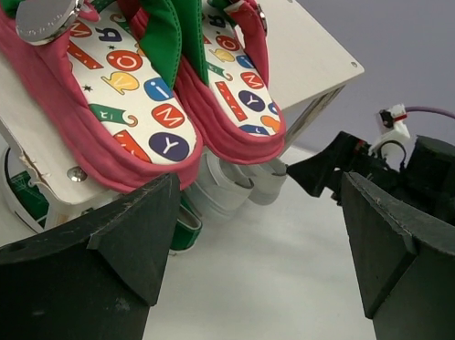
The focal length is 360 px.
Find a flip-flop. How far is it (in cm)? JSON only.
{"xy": [103, 89], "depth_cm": 23.5}
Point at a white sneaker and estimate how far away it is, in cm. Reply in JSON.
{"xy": [268, 176], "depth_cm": 61.4}
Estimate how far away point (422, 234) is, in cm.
8.1
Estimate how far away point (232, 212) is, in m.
0.58
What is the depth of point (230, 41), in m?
0.36
